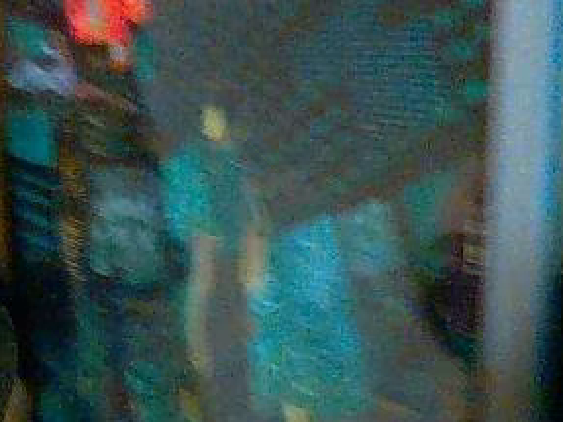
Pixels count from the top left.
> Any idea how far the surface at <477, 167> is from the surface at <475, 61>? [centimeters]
1.2 centimeters
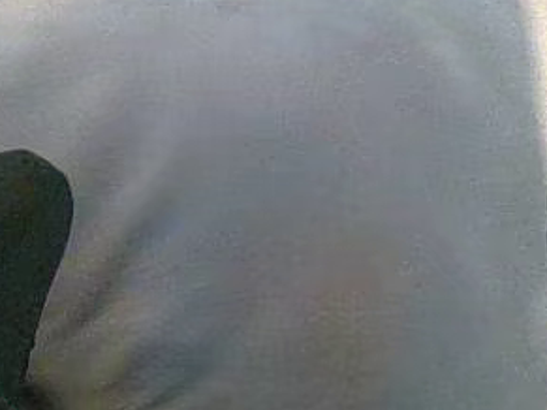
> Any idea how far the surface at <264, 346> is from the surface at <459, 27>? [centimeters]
13.0 centimeters
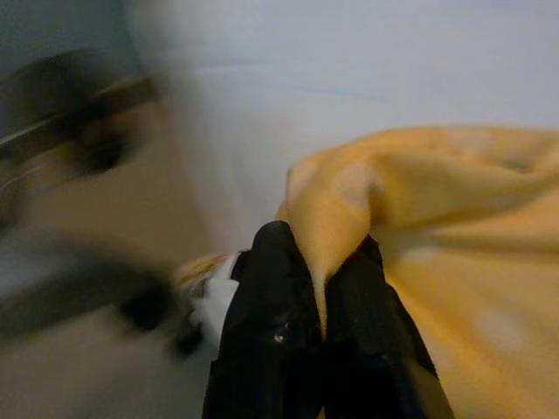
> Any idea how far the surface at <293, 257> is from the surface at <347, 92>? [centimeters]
16.2 centimeters
